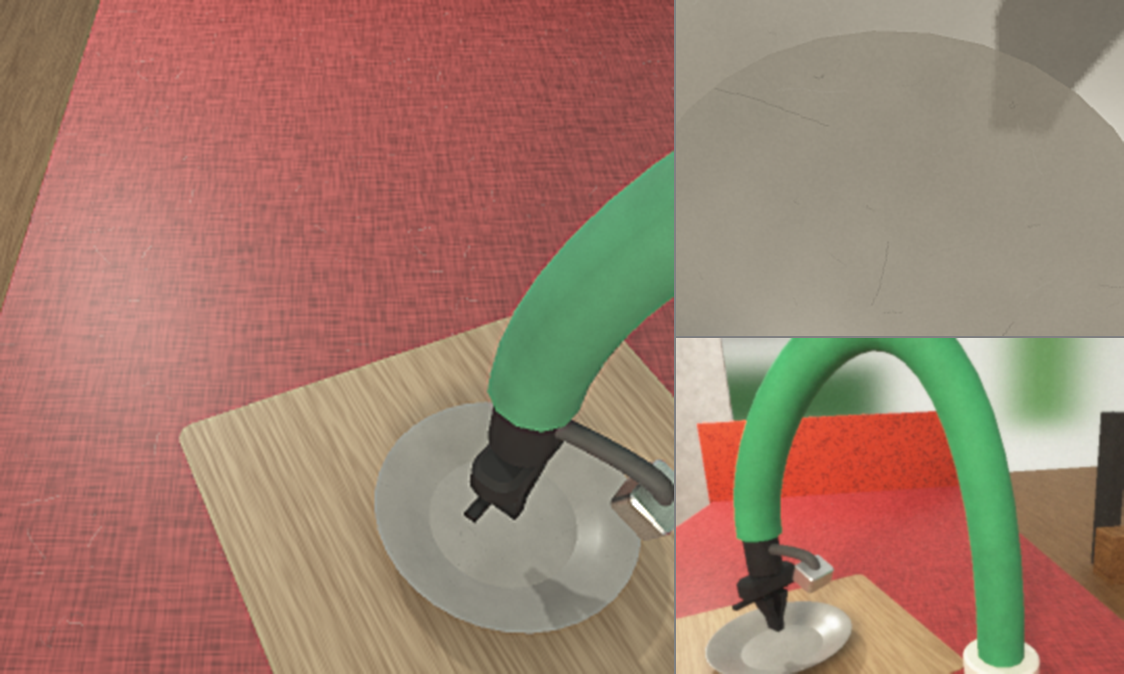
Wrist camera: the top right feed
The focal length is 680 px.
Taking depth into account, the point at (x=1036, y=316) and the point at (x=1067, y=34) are 2 in apart.
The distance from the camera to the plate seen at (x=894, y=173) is 5 in.
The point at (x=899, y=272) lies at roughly 5 in from the camera.
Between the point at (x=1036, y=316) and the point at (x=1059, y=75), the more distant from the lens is the point at (x=1036, y=316).
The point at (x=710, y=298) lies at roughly 6 in from the camera.
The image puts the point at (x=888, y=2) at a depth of 4 in.
